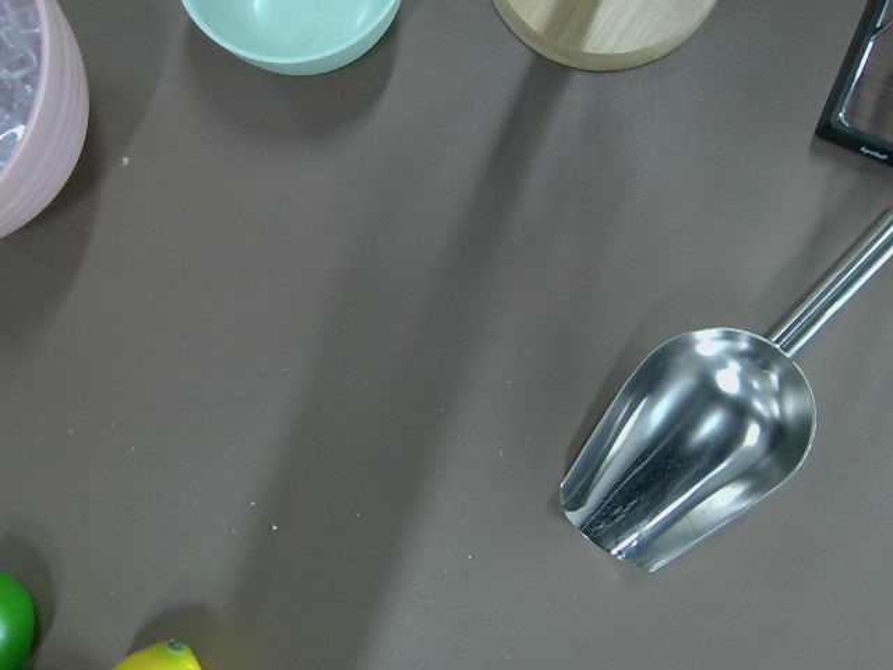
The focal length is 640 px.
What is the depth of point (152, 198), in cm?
40.5
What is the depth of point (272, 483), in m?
0.388
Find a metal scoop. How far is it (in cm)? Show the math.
Location: (691, 447)
Opposite edges: (706, 330), (799, 468)
Span in the image = √((799 − 706)² + (468 − 330)²) = 166 px
Real span ≈ 8.7 cm
Distance from the camera = focal length × real span / span in the image = 640 × 8.7 / 166 = 33.5 cm
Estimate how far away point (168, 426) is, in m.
0.393
